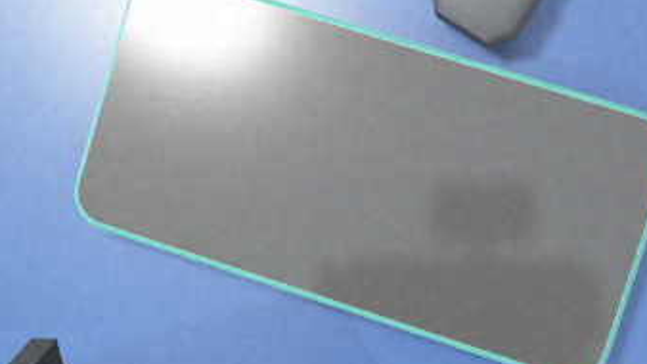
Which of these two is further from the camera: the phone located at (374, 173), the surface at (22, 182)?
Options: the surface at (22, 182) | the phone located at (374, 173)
the surface at (22, 182)

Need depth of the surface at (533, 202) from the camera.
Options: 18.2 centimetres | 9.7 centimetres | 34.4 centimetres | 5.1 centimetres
18.2 centimetres

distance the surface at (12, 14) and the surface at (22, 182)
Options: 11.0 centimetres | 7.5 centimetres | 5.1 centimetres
5.1 centimetres

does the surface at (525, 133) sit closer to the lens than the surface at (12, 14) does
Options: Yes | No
Yes

